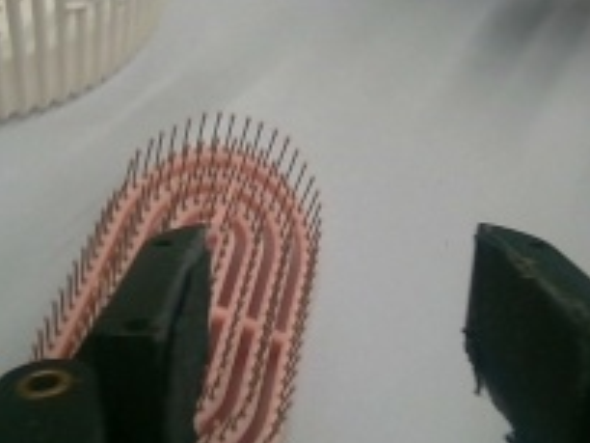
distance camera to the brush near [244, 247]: 20.6 centimeters.
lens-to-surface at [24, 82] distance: 21.5 centimeters.
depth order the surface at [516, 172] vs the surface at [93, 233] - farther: The surface at [516, 172].
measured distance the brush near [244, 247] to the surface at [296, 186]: 4.9 centimeters.
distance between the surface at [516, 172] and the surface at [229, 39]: 14.5 centimeters.
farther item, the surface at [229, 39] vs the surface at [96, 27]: The surface at [229, 39].
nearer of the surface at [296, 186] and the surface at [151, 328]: The surface at [151, 328].
